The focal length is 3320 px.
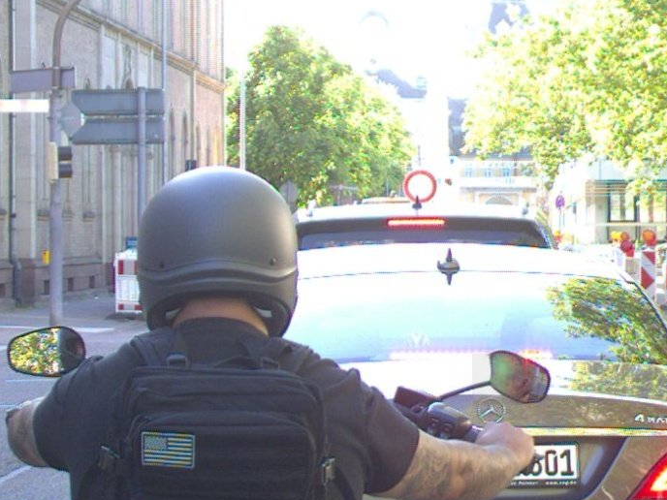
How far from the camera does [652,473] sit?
382 inches

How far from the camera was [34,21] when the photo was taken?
2381 inches

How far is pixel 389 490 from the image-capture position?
17.0 ft

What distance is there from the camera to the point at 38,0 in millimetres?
60773

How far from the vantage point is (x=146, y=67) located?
74291 mm

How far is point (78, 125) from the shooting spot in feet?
210

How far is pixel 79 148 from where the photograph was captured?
64.1 metres

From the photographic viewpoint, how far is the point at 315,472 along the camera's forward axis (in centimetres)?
486
